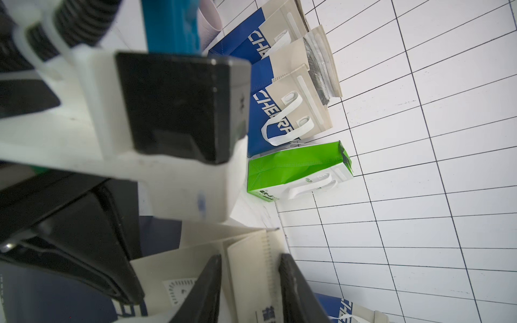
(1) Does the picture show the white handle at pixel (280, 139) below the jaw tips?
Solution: No.
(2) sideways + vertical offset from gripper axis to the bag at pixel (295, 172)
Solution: Right 108 millimetres and down 141 millimetres.
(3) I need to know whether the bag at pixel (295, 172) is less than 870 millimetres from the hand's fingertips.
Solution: Yes.
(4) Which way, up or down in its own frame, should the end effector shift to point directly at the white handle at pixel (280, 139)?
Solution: Down.
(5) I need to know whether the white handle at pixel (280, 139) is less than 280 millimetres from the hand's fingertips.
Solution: No.
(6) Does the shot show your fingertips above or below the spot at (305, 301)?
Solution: Above.
